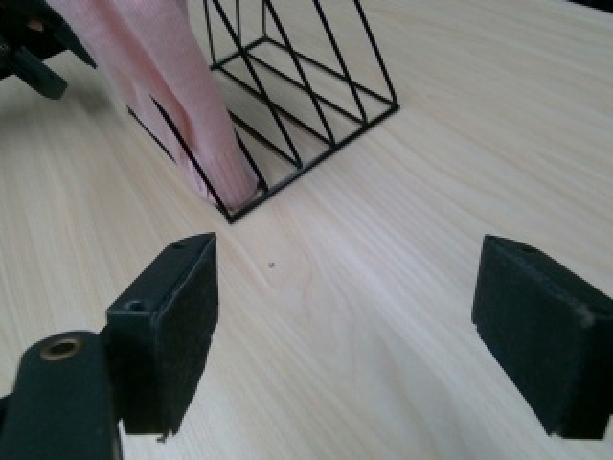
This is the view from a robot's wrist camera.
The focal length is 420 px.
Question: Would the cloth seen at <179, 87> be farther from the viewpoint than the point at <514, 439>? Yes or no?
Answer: yes

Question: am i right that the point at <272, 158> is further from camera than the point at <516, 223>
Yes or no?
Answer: yes

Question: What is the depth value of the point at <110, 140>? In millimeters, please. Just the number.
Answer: 369

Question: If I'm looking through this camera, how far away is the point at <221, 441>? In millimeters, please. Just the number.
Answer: 200

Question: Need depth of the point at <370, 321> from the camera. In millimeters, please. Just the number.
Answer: 223

